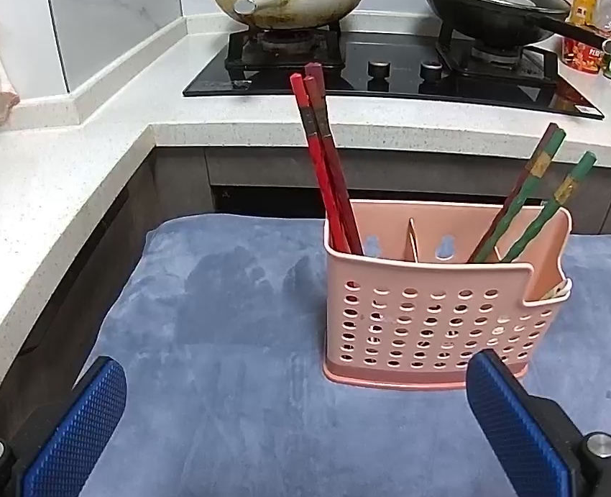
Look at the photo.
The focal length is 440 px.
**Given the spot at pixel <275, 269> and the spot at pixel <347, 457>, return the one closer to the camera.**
the spot at pixel <347, 457>

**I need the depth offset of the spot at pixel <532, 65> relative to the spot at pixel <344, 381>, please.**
446 mm

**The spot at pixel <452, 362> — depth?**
334 mm

